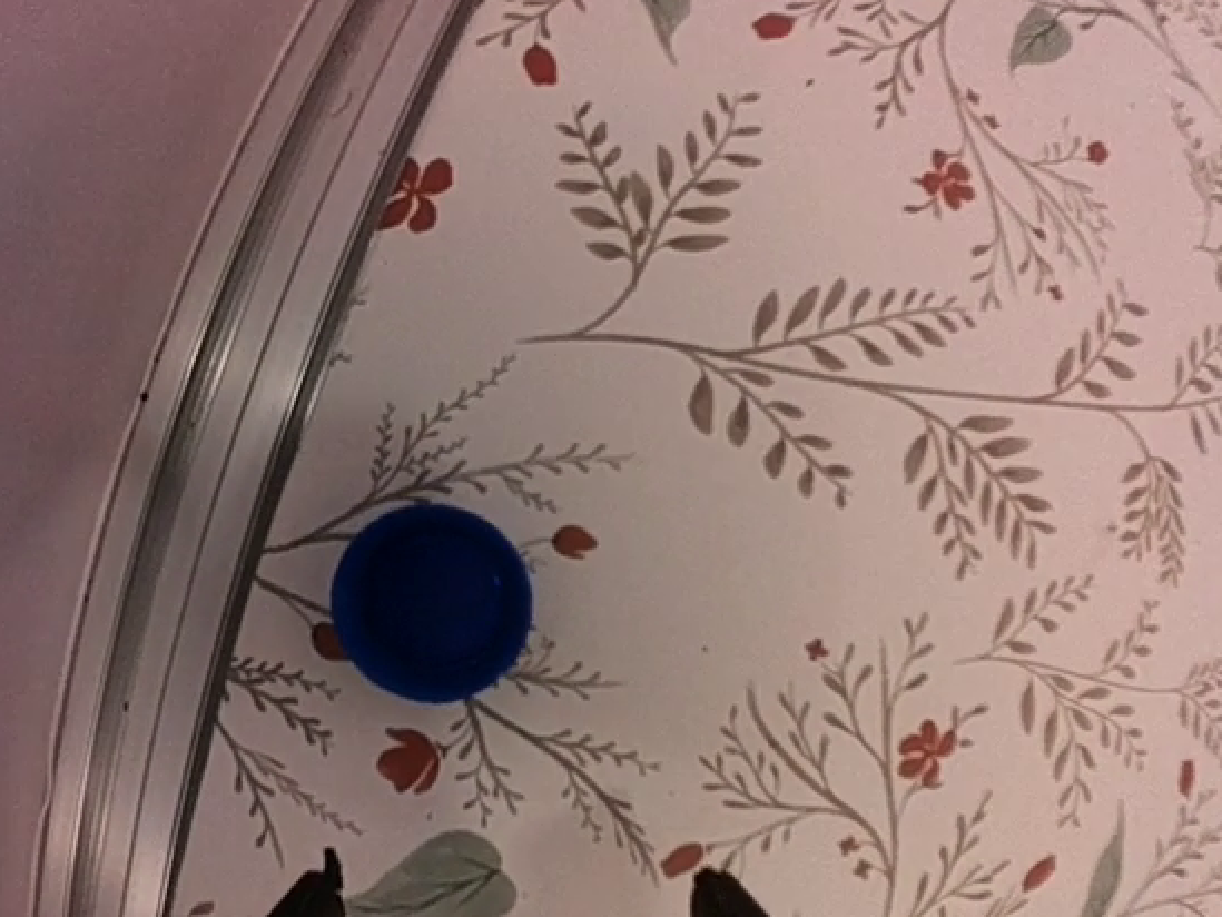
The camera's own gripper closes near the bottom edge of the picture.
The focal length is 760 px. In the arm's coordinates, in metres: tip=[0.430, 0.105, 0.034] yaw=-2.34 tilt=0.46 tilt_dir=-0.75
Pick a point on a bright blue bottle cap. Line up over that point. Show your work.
Bright blue bottle cap: at (435, 606)
Spot straight below the gripper: (518, 819)
Error right in the image ≈ -0.013 m
Error up in the image ≈ 0.039 m
Image right, in the arm's axes = (cos(yaw), sin(yaw)) = (cos(-2.34), sin(-2.34)) = (-0.696, -0.718)
Image up, in the arm's axes = (-sin(yaw), cos(yaw)) = (0.718, -0.696)
Move = error right × image right + error up × image up = -0.013 × (-0.696, -0.718) + 0.039 × (0.718, -0.696) = (0.037, -0.018) m
Goal = tip + move = (0.430, 0.105) + (0.037, -0.018) = (0.467, 0.087) m
Length of the move = √(0.037² + (-0.018)²) = 0.041 m
Lined up to begin with (within 0.02 m)? 0.041 ≥ 0.02, so no
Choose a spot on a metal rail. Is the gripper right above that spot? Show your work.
Metal rail: at (221, 535)
Spot straight below the gripper: (518, 819)
Error right in the image ≈ -0.053 m
Error up in the image ≈ 0.050 m
Image right, in the arm's axes = (cos(yaw), sin(yaw)) = (cos(-2.34), sin(-2.34)) = (-0.696, -0.718)
Image up, in the arm's axes = (-sin(yaw), cos(yaw)) = (0.718, -0.696)
Move = error right × image right + error up × image up = -0.053 × (-0.696, -0.718) + 0.050 × (0.718, -0.696) = (0.073, 0.003) m
Goal = tip + move = (0.430, 0.105) + (0.073, 0.003) = (0.503, 0.108) m
Length of the move = √(0.073² + 0.003²) = 0.073 m
Lined up (within 0.02 m)? 0.073 ≥ 0.02, so no
